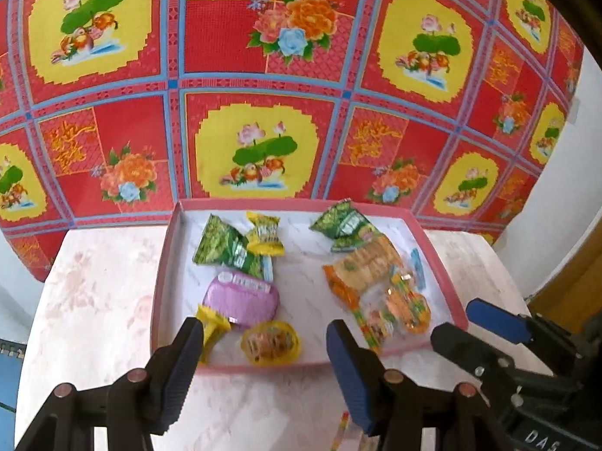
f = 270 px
**If the camera moved only as far as the yellow pack seen at (262, 233) is away, would it still fall short of the thin colourful candy strip?
A. no
B. yes**
A.

**If the green pack seen at (340, 222) were shoved sideways into the purple pack seen at (242, 298), which side of the green pack seen at (340, 222) would take the hit, right or left, as the camera sees it?
A. left
B. right**
A.

**A curtain is raised over the photo from its bottom edge. Which of the round yellow jelly cup or the yellow pack seen at (262, 233) gets covered first?
A. the yellow pack
B. the round yellow jelly cup**
B.

**If someone viewed this photo upside down, would the thin colourful candy strip look higher than the green pack seen at (340, 222) to them?
A. no
B. yes**
B.

**After releasing the thin colourful candy strip, which way in the camera image should the wrist move to get to the purple pack seen at (242, 298), left or right?
A. left
B. right**
A.

**Compared with the green pack seen at (340, 222), does the thin colourful candy strip need the focus ring turned more toward minimum focus?
A. yes
B. no**
A.

